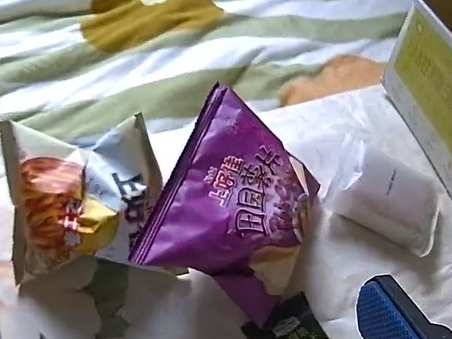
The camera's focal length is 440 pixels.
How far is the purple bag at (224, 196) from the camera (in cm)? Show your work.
Physical span ≈ 9.5 cm
Edges: (173, 171), (304, 237)
Span in the image = √((304 − 173)² + (237 − 171)²) = 147 px
Distance = focal length × physical span ÷ span in the image = 440 × 9.5 ÷ 147 = 28.4 cm
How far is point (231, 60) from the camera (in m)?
0.70
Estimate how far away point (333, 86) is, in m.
0.70
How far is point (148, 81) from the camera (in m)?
0.68
